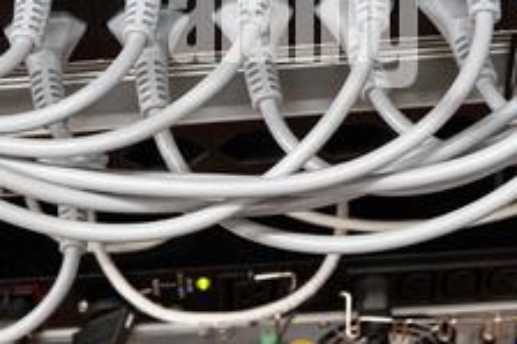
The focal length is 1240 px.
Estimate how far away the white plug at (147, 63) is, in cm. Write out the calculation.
Opposite edges: (161, 9), (161, 108)
True size ≈ 4.6 cm
Size in pixels = 108 - 9 = 99 px
Depth = focal length · true size / size in pixels = 1240 · 4.6 / 99 = 57.6 cm
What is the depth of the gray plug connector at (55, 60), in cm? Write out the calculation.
Opposite edges: (65, 12), (35, 109)
True size ≈ 4.8 cm
Size in pixels = √((65 - 35)² + (109 - 12)²) = 102 px
Depth = focal length · true size / size in pixels = 1240 · 4.8 / 102 = 58.4 cm
